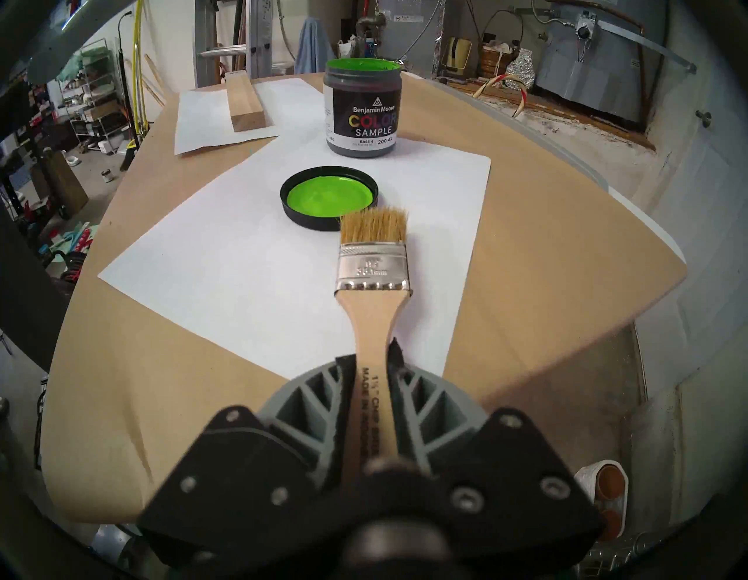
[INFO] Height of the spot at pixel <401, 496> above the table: 6.0 cm
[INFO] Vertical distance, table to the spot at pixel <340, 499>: 5.9 cm
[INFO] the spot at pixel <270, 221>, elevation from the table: 0.0 cm
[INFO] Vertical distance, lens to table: 12.5 cm
